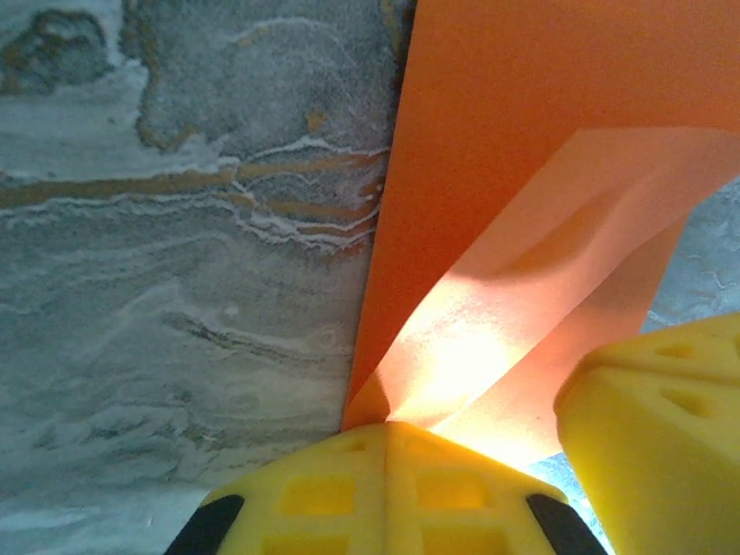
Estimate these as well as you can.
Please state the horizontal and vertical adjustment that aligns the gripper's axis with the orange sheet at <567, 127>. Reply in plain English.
Getting the TCP in line with the orange sheet at <567, 127> takes 3.2cm to the right and 6.1cm up.
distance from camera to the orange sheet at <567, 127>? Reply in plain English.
The range from the camera to the orange sheet at <567, 127> is 7.9cm.
